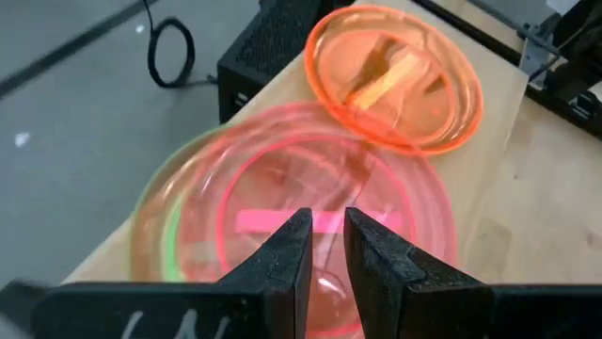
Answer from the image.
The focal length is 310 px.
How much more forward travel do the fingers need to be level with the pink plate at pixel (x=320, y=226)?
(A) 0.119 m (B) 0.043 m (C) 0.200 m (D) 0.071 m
(D) 0.071 m
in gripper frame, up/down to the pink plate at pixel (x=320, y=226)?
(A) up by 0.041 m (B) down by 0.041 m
(B) down by 0.041 m
